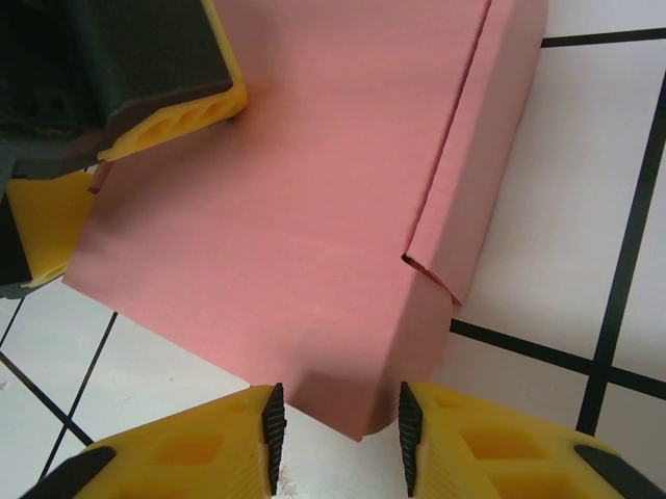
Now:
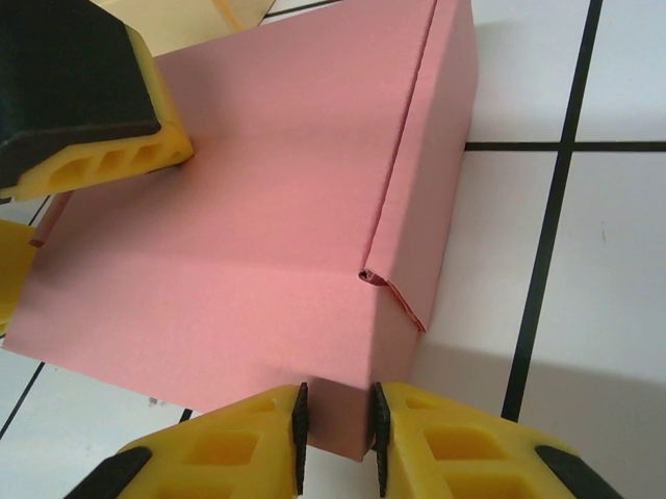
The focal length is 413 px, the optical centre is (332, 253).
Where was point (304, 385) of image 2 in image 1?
on the gripper
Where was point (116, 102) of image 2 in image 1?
moved
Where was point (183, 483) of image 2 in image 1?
on the gripper
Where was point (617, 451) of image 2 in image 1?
out of view
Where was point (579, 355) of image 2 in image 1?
out of view
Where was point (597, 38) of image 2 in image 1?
out of view
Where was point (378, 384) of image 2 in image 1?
on the gripper
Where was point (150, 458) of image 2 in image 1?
on the gripper
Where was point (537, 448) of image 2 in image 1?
on the gripper
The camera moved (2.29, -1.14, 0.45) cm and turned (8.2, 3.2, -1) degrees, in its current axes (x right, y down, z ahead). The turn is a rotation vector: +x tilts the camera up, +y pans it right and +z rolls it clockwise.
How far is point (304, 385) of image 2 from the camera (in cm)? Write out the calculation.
Same point in image 1: it moves with the camera, so can't triangulate
Depth: about 8.8 cm
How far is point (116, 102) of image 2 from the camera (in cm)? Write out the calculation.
Same point in image 1: it moved, so can't triangulate
Depth: about 10.0 cm
